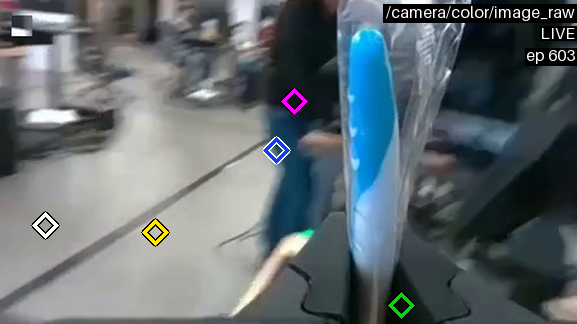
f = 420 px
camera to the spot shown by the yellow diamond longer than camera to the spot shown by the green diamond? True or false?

true

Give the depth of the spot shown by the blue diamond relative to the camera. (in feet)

6.5 ft

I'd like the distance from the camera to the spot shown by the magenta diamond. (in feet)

6.1 ft

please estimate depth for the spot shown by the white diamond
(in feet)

8.5 ft

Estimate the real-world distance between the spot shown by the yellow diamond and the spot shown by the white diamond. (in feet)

2.1 ft

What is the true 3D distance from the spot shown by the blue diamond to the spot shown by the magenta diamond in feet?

0.8 ft

